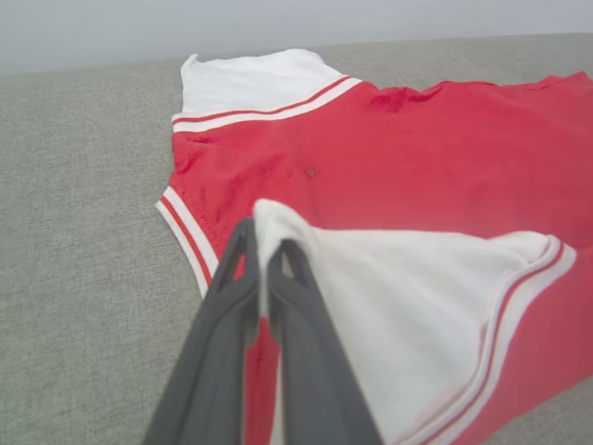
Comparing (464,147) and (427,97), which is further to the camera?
(427,97)

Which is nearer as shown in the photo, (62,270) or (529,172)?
(62,270)

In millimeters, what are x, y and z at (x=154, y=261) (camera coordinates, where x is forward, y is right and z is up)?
(213, -79, -22)

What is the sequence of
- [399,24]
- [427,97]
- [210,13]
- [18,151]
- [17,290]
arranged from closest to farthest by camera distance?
[17,290], [18,151], [427,97], [210,13], [399,24]

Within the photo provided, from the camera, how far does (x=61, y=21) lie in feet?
1.44

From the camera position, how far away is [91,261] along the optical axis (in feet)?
0.68

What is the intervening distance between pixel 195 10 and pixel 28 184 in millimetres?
364

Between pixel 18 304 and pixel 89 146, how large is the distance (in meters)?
0.12

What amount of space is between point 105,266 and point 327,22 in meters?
0.52

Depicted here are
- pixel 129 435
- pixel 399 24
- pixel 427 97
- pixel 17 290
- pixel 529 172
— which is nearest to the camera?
pixel 129 435

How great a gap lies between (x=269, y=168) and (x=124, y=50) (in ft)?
1.24

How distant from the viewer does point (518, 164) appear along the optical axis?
11.91 inches

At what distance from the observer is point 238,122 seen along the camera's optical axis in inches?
10.86

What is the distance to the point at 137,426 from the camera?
0.17 metres

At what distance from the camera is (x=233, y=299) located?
7.6cm

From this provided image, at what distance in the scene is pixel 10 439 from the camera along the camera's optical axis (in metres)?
0.16

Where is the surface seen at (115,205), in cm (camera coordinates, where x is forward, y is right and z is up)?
(23.2, -11.2, 1.0)

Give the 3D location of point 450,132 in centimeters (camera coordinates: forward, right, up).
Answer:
(31.5, 12.5, 7.4)

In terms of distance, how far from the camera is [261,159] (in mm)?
252

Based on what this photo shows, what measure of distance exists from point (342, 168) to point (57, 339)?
0.652ft

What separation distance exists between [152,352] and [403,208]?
0.17 meters

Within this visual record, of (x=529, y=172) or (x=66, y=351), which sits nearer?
(x=66, y=351)

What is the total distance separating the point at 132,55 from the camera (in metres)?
0.50
